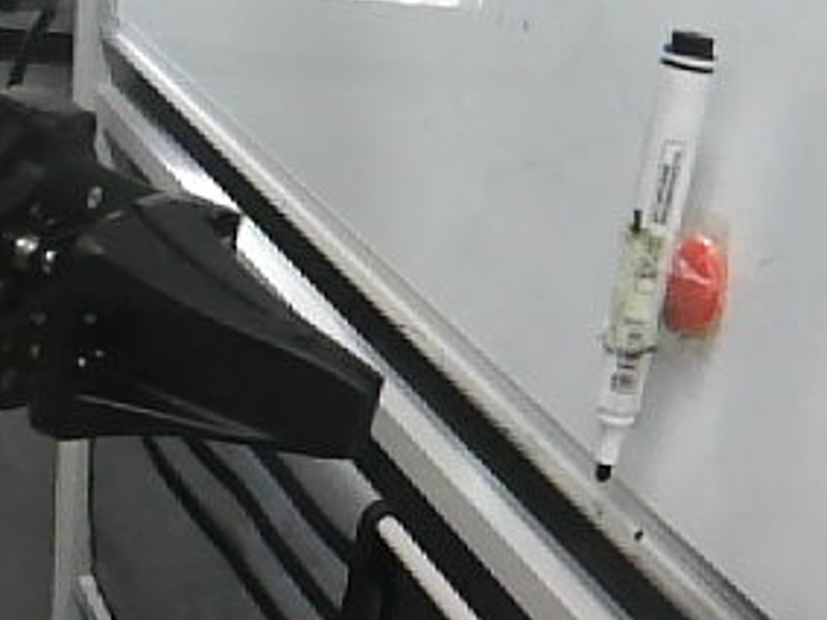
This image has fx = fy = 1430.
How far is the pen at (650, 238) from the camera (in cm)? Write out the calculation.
Real size ≈ 14.5 cm
Edges: (600, 481), (694, 34)
Size in pixels = √((694 − 600)² + (481 − 34)²) = 457 px
Distance from the camera = focal length × real size / size in pixels = 1430 × 14.5 / 457 = 45.4 cm
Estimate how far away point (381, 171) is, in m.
0.597
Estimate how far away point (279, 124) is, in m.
0.685
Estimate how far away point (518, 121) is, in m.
0.502
